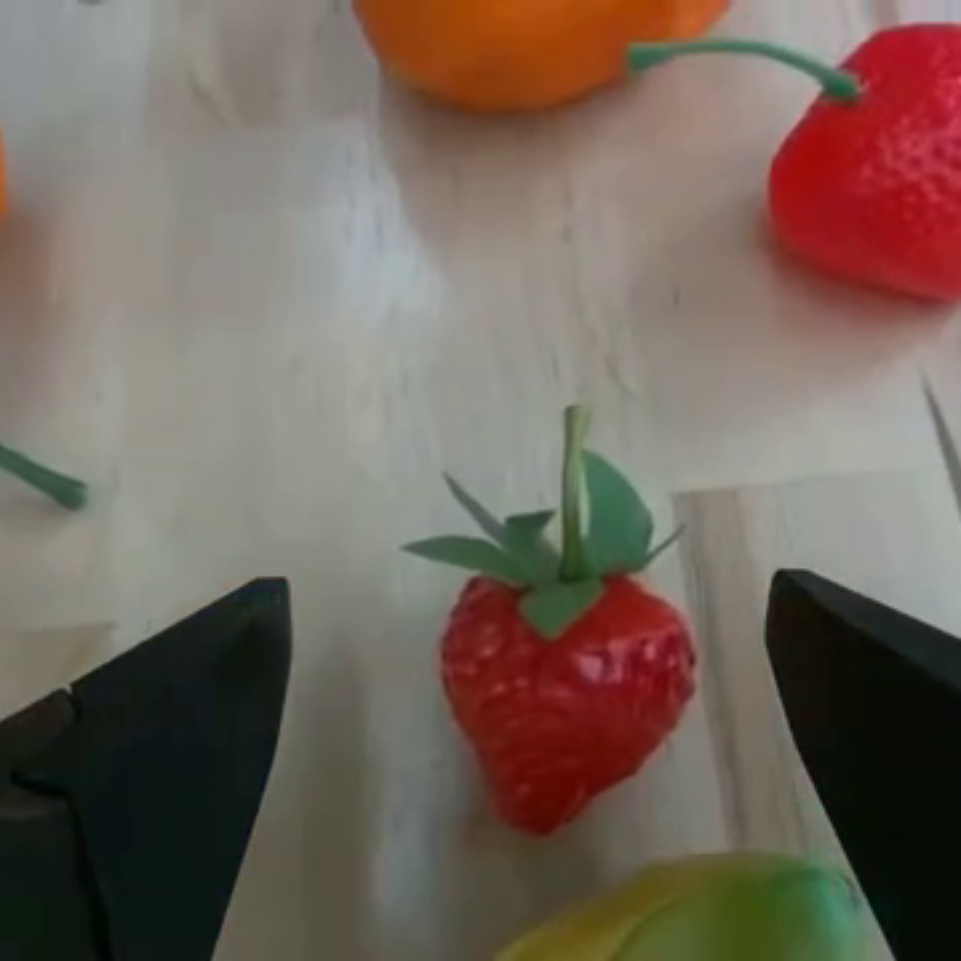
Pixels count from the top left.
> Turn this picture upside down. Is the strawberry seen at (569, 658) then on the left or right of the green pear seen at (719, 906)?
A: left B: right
B
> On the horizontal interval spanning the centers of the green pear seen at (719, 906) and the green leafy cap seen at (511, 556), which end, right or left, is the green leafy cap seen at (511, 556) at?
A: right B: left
B
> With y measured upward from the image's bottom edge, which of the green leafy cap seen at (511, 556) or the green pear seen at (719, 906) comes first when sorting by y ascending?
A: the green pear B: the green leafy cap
A
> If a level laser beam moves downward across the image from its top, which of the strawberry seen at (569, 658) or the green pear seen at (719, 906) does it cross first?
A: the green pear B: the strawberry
B
